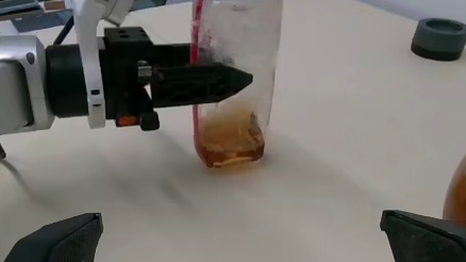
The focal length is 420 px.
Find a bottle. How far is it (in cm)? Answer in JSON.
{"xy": [238, 11], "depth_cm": 27.7}
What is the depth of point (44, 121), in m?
0.282
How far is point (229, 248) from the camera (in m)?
0.286
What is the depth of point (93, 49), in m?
0.260
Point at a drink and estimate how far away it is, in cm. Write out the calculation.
Position in the image: (229, 138)
Edges: (196, 144), (261, 131)
Span in pixels = √((261 − 196)² + (144 − 131)²) = 66 px
Physical span ≈ 5.4 cm
Depth = focal length × physical span ÷ span in pixels = 420 × 5.4 ÷ 66 = 34.4 cm
